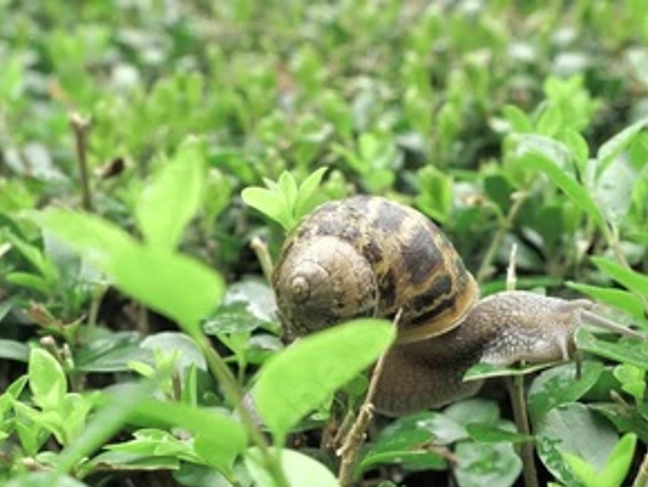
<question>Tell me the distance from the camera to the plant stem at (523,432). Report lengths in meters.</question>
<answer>0.286 m.</answer>
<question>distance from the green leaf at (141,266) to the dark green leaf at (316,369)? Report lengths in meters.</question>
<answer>0.032 m.</answer>
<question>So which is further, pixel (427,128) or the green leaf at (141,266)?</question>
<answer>Pixel (427,128).</answer>
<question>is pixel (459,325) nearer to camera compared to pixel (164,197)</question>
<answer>No.</answer>
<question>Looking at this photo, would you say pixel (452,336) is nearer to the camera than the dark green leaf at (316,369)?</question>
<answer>No.</answer>
